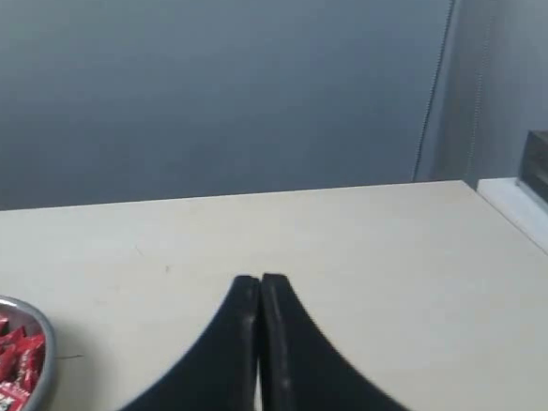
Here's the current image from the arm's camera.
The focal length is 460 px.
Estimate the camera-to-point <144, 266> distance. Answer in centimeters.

54.4

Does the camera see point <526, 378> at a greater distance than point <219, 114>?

no

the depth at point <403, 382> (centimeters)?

39.9

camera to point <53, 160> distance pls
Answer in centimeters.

83.1

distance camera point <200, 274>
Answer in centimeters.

53.1

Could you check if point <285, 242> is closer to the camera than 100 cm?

yes

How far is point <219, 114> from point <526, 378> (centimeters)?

61.6

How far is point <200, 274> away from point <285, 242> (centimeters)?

11.8

